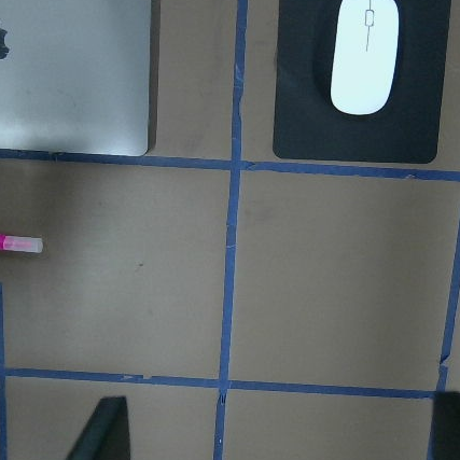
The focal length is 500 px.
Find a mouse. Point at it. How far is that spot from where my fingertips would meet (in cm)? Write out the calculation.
Where the fingertips would meet: pixel (277, 405), depth ≈ 16.0 cm
Mouse: pixel (365, 47), depth ≈ 46.8 cm
Ahead = object depth - fingertip depth = 46.8 - 16.0 = 30.8 cm
Right of the fingertips ≈ 10.5 cm
Down from the fingertips ≈ -22.3 cm
Straight-line distance = √(ahead² + right² + down²) = √(30.8² + 10.5² + (-22.3)²) = 39.4 cm
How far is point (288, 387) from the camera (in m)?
0.553
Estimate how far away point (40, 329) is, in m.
0.545
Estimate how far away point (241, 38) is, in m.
0.489
